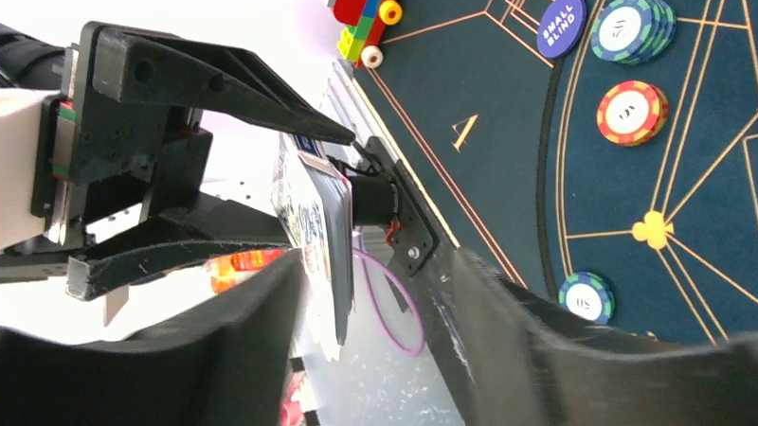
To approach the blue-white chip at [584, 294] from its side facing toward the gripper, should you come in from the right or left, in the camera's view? Left
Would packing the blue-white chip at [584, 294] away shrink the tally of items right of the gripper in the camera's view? Yes
